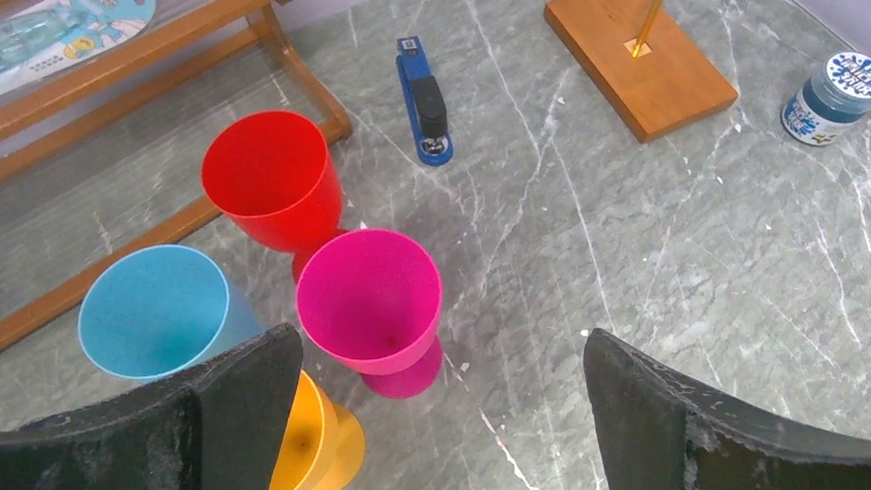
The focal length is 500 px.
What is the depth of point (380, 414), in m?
0.42
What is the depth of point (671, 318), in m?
0.45
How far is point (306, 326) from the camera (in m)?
0.28
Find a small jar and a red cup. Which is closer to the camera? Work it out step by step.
Small jar: at (846, 88), depth ≈ 46.9 cm
Red cup: at (271, 184), depth ≈ 37.9 cm
Comparison: 37.9 < 46.9
Answer: red cup
